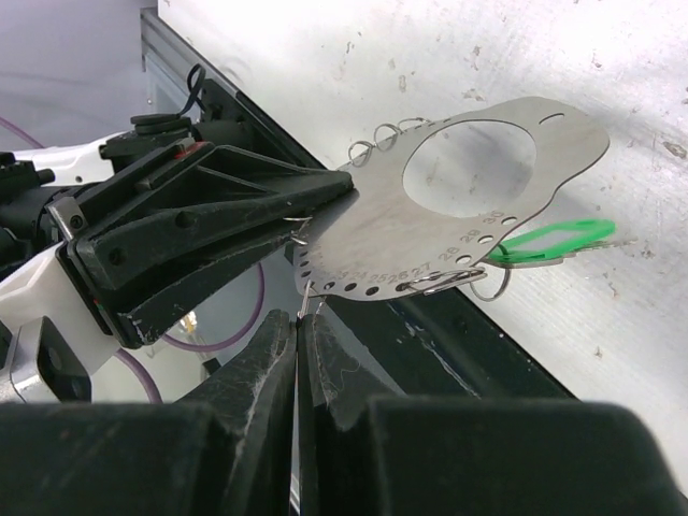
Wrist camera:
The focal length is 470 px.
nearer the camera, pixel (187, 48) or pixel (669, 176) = pixel (669, 176)
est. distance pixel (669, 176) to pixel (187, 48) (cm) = 52.8
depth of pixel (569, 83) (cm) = 25.9
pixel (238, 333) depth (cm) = 73.0
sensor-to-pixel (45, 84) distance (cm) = 60.4
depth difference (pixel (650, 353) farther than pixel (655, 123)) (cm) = 3.6
